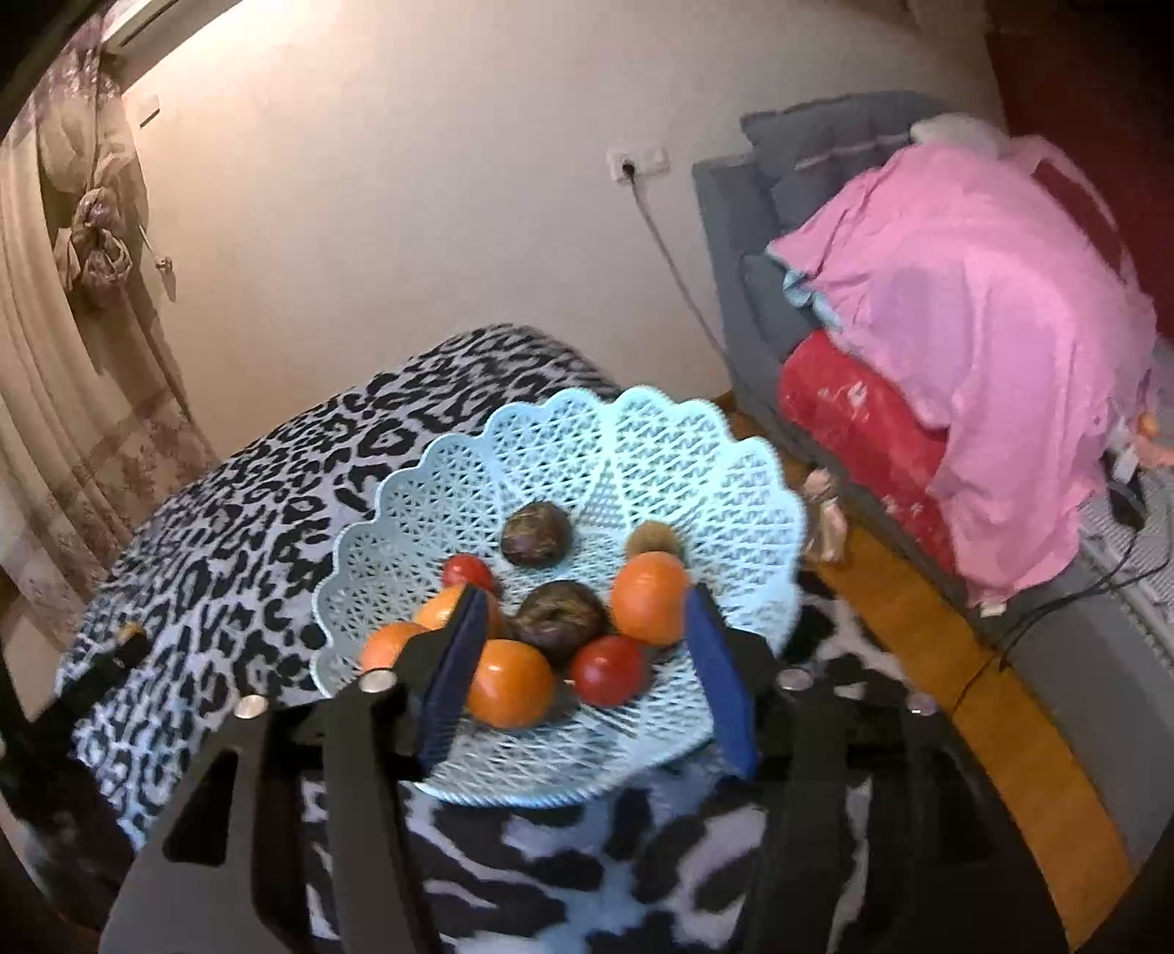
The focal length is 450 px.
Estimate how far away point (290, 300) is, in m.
0.981
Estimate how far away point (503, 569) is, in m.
0.242
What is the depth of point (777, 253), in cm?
100.7
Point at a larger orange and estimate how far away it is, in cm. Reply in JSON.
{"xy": [650, 588], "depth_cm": 16.8}
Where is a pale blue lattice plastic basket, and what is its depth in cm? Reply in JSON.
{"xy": [629, 461], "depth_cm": 24.8}
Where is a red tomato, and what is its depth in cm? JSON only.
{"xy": [609, 671], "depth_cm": 15.8}
